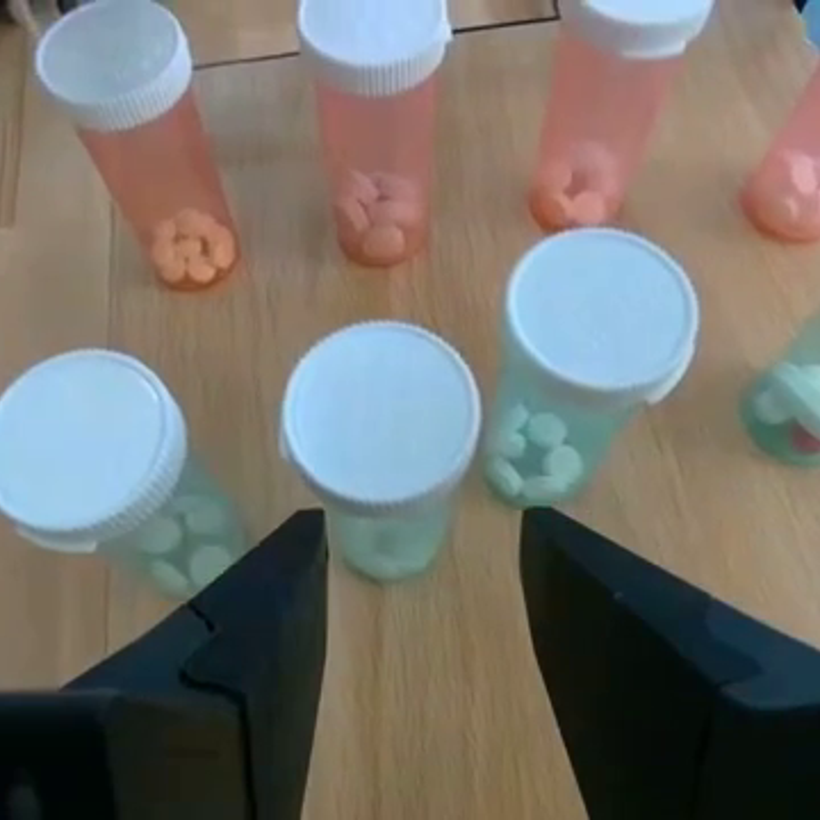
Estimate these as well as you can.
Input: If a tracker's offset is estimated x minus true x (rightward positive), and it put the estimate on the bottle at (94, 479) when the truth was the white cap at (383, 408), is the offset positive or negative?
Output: negative
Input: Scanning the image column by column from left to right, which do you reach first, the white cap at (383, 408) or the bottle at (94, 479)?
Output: the bottle
